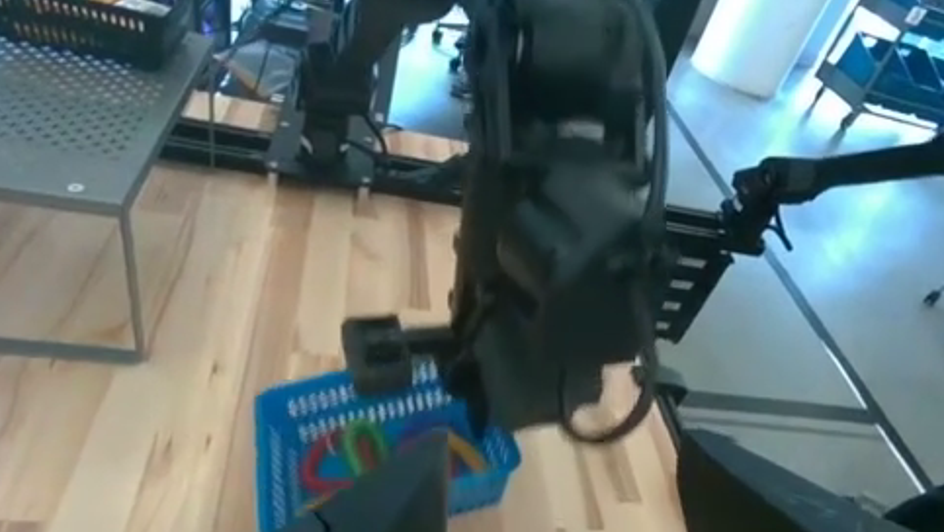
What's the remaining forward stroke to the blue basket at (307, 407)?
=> About 26.9 centimetres, forward only.
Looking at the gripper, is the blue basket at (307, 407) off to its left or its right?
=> My answer: left.
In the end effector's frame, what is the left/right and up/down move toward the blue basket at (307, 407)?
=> Shift 14.3 centimetres to the left and 11.9 centimetres down.
